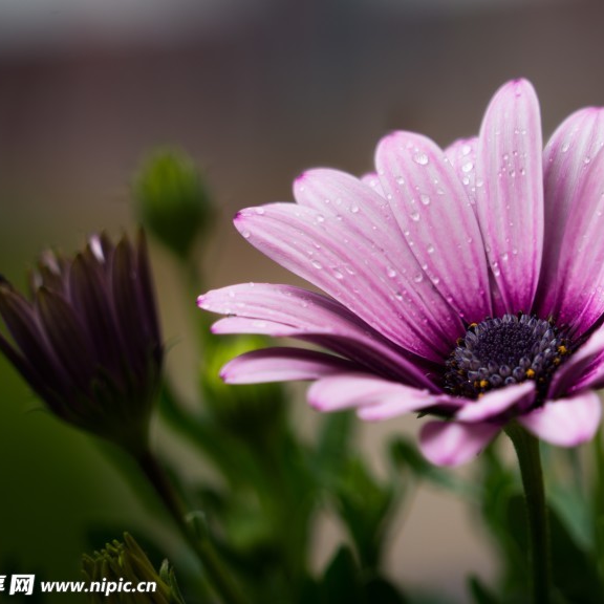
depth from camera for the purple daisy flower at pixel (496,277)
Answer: 16.5 centimetres
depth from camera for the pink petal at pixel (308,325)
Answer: 14.2 centimetres
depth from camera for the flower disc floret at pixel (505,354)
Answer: 16.4 centimetres
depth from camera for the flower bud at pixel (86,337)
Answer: 15.5 centimetres
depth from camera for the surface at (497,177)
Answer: 15.6 centimetres
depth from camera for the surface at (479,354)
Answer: 16.4 centimetres
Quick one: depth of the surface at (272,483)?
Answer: 19.7 centimetres
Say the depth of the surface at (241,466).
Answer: 20.3 centimetres
